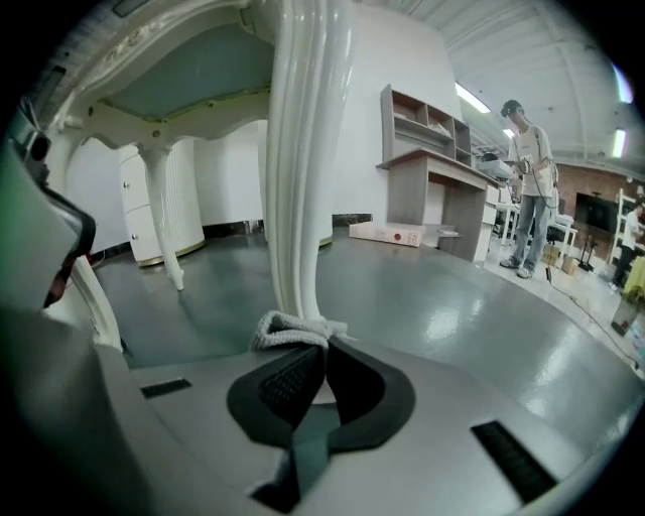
**Would point (269,334) be farther from the viewpoint than the flat box at (388,233)?**
no

**Given point (394,270) and the bunched pale cloth at (295,328), return the one farther from the camera. Answer in a sentence.**
Between point (394,270) and the bunched pale cloth at (295,328), the one lying at greater depth is point (394,270).

**Length of the straight line joining the bunched pale cloth at (295,328) and the flat box at (388,233)? Report lengths in centimeters. Answer in a sentence.**
Measured in 3D, the distance from the bunched pale cloth at (295,328) to the flat box at (388,233) is 59.4 centimeters.

**Are the camera and point (298,307) less than 6 centimeters apart?**
no

**How far is point (270,294) from point (384,158)? Report lengths in centimeters. Tell me briefly.**
The estimated distance from point (384,158) to point (270,294) is 108.6 centimeters.

**between point (384,158) and point (270,294) which is further from camera
Answer in a sentence.**
Of point (384,158) and point (270,294), the camera is farther from point (384,158).

**In this picture, how far from the camera is point (450,246)? Report lengths in centimeters. Answer in a sentence.**
Relative to the camera, point (450,246) sits at a depth of 105.4 centimeters.

